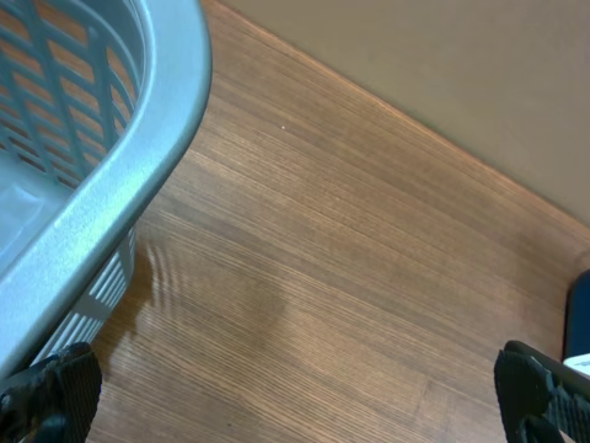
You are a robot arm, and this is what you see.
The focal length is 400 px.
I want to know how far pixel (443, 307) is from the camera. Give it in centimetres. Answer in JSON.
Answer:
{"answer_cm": 42.8}
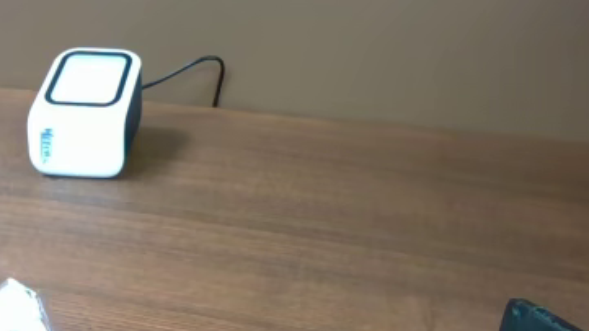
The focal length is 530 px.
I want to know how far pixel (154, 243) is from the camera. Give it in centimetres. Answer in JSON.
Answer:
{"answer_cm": 40.5}
